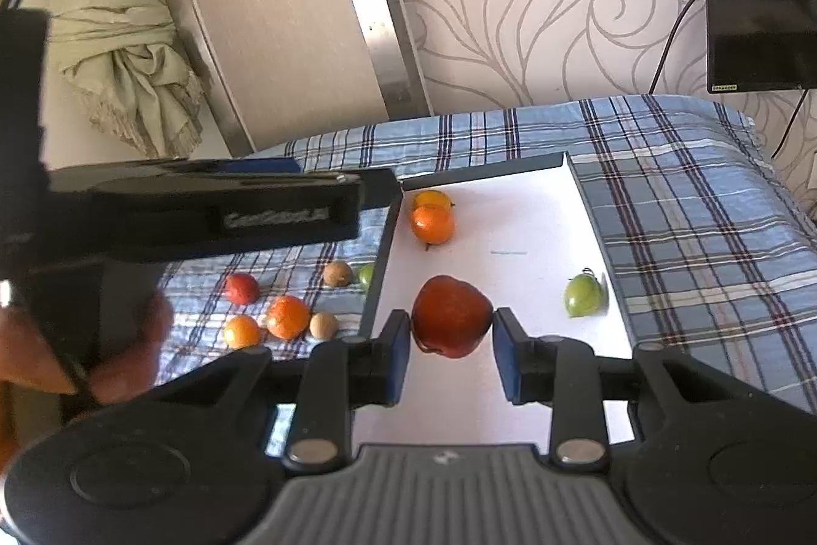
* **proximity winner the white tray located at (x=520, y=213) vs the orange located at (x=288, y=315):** orange
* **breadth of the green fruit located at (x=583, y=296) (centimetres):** 2.9
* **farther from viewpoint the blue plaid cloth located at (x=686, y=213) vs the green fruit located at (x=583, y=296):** blue plaid cloth
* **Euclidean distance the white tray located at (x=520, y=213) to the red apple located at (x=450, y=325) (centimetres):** 30.5
